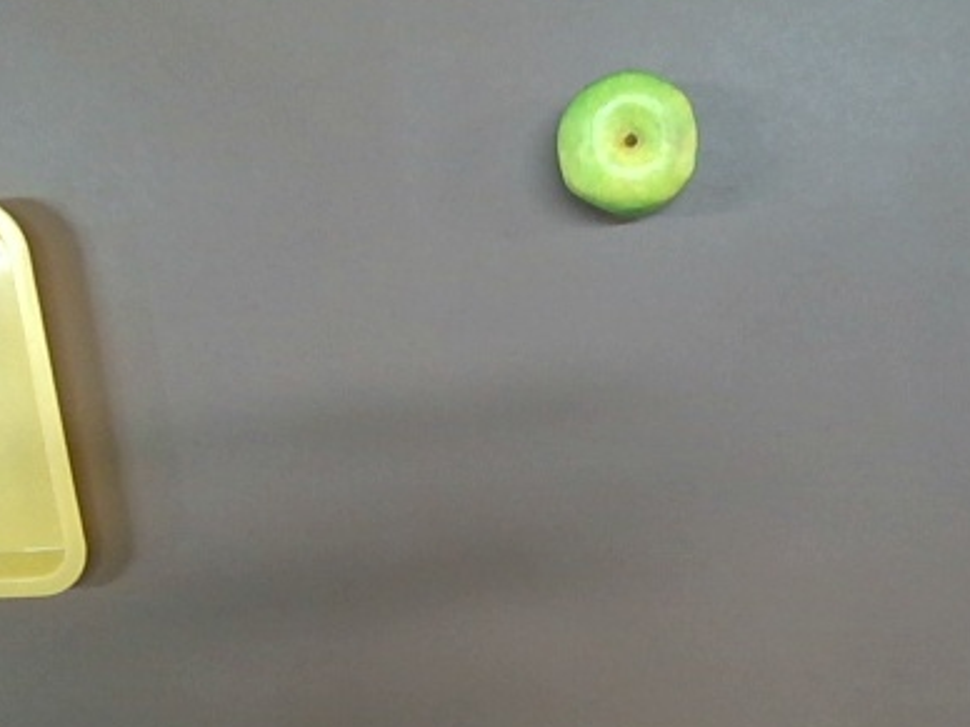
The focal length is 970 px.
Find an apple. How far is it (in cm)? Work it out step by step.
Pixel: (628, 133)
Edge pixels: (627, 71), (627, 218)
Size in pixels = 218 - 71 = 147 px
Real size ≈ 7.7 cm
Depth = focal length × real size / size in pixels = 970 × 7.7 / 147 = 50.8 cm
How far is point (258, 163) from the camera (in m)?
0.600
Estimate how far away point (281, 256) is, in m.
0.614
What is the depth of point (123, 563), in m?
0.677
